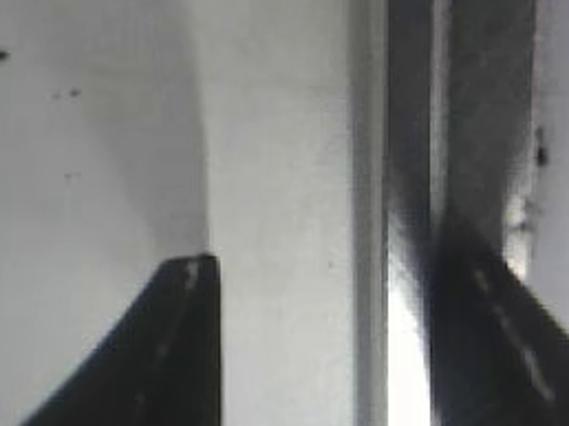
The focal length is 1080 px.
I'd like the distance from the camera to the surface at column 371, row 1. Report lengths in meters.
0.109 metres, roughly.
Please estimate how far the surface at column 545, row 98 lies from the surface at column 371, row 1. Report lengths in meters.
Around 0.021 metres.
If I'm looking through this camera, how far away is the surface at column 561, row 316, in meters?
Its depth is about 0.125 metres.
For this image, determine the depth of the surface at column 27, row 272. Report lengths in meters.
Roughly 0.126 metres.
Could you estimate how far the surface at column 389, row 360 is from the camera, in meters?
Maybe 0.128 metres.
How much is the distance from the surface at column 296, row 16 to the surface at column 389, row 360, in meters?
Approximately 0.042 metres.
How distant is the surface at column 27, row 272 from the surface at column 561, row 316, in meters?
Around 0.060 metres, point to point.
